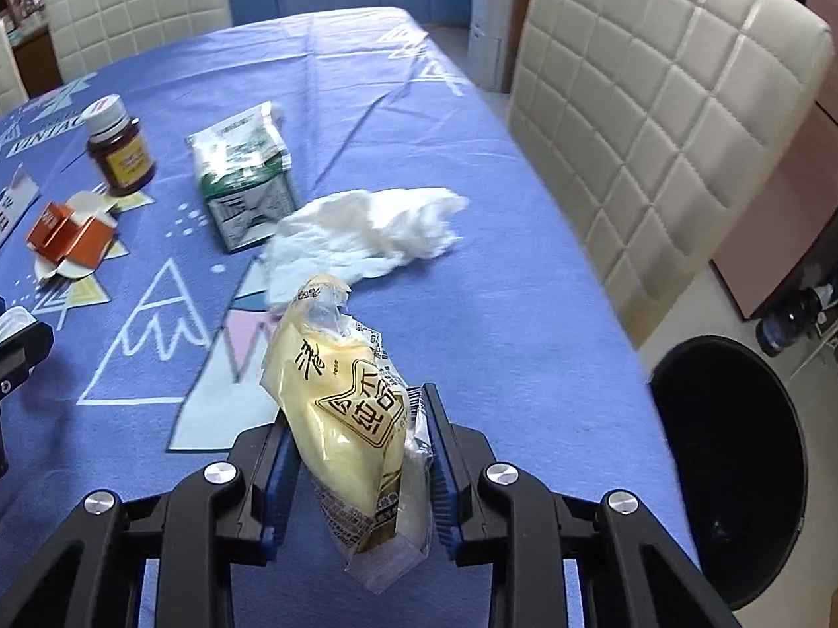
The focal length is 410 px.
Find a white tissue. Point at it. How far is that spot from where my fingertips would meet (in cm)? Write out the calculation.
Where the fingertips would meet: at (363, 414), depth: about 12.9 cm
White tissue: at (352, 236), depth: about 19.0 cm
Ahead = object depth - fingertip depth = 19.0 - 12.9 = 6.1 cm
Right of the fingertips: about -0.5 cm
Down from the fingertips: about -6.7 cm
Straight-line distance = sqrt(ahead^2 + right^2 + down^2) = sqrt(6.1^2 + (-0.5)^2 + (-6.7)^2) = 9.1 cm
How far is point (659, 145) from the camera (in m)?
0.277
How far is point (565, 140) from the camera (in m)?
0.432
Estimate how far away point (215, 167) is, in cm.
20.8
